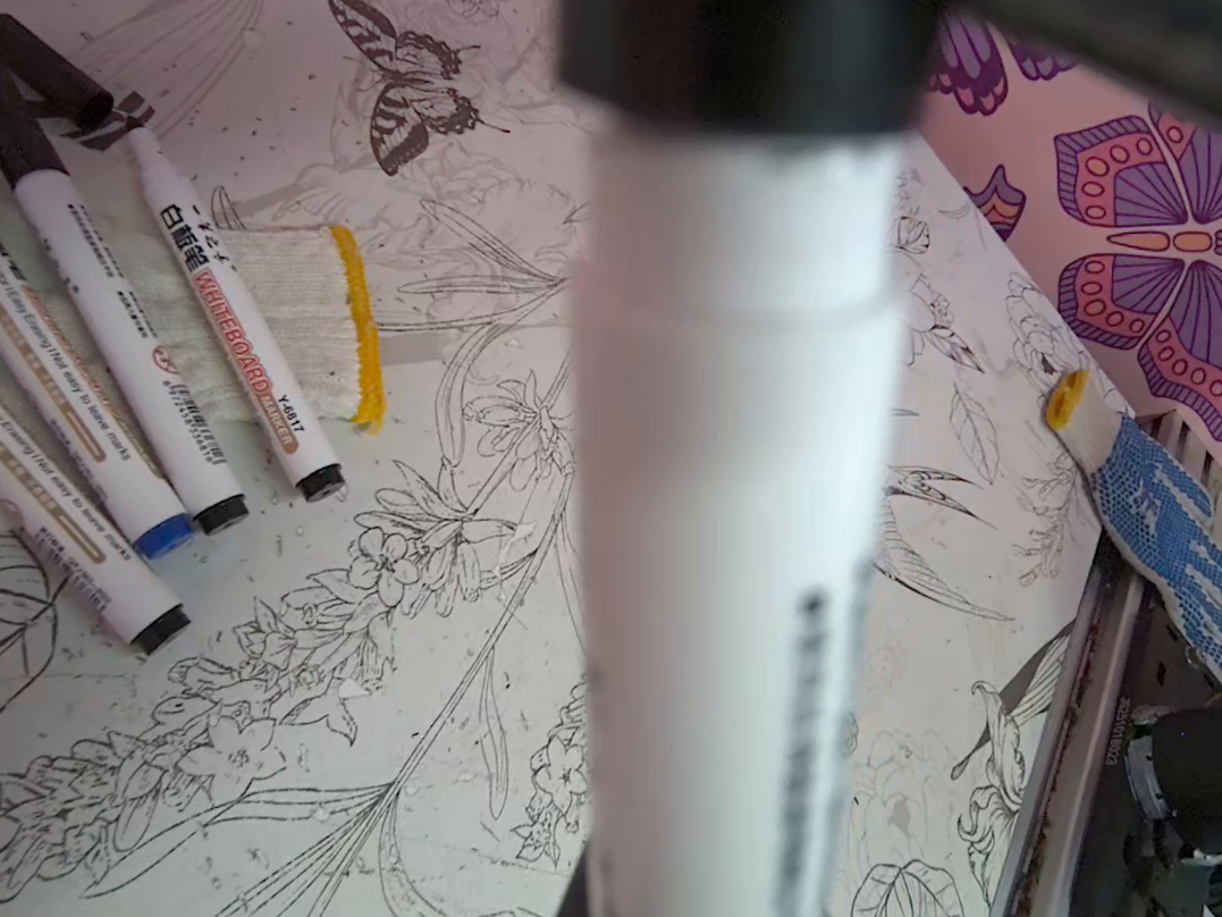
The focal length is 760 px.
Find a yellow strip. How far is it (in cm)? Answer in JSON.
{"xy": [350, 251], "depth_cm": 26.6}
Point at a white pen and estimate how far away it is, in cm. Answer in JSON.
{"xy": [55, 209], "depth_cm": 20.8}
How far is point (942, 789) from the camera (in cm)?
33.3
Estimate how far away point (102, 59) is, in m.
0.26
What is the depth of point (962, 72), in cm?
57.4
